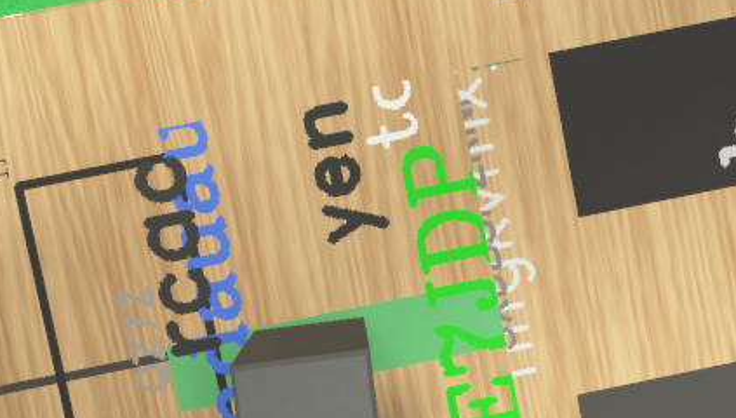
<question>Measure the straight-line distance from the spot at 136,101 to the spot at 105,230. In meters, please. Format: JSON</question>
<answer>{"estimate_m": 0.045}</answer>
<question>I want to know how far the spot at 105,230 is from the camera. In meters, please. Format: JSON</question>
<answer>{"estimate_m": 0.228}</answer>
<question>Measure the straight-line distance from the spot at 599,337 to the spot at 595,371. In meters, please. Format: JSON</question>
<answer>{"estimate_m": 0.012}</answer>
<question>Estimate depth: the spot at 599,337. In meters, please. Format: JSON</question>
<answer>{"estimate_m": 0.235}</answer>
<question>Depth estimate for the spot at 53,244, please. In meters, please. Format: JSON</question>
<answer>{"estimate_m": 0.227}</answer>
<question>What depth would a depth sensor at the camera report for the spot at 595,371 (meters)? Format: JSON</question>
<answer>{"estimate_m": 0.235}</answer>
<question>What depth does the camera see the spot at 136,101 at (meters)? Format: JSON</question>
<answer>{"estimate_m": 0.228}</answer>
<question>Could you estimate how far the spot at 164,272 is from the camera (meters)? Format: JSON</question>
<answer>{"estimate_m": 0.229}</answer>
